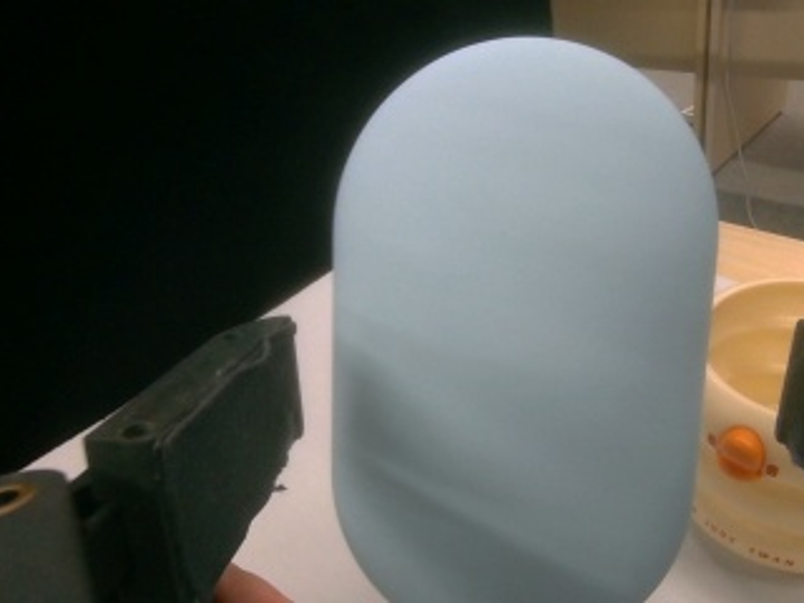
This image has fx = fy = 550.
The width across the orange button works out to 1.7 cm.
